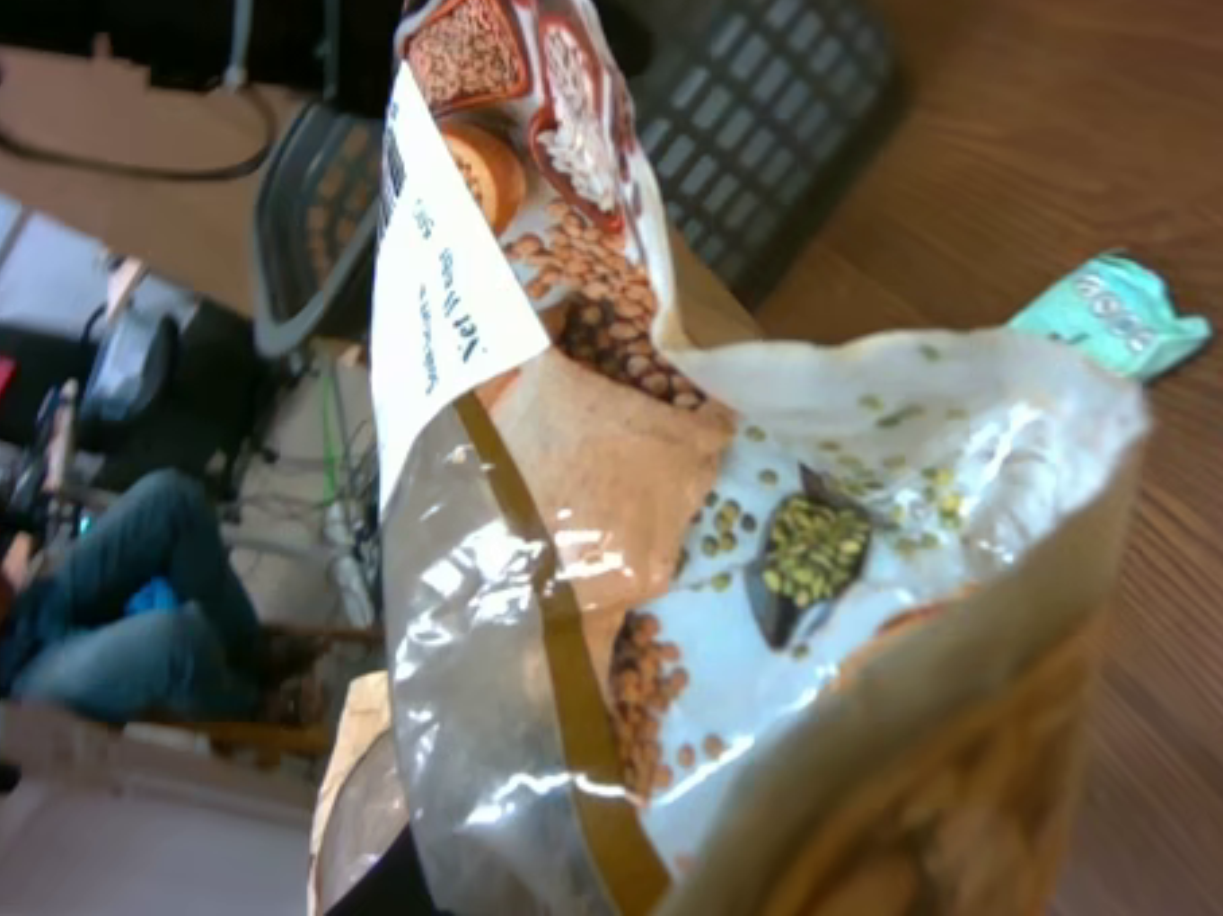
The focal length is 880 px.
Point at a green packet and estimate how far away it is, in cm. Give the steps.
Pixel: (1103, 311)
Endpoints: (1054, 286), (1198, 347)
Size in pixels = √((1198 − 1054)² + (347 − 286)²) = 156 px
Physical size ≈ 7.6 cm
Distance from the camera = focal length × physical size ÷ size in pixels = 880 × 7.6 ÷ 156 = 42.9 cm
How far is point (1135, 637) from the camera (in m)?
0.399
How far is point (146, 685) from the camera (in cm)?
157.7
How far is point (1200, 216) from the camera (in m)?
0.453
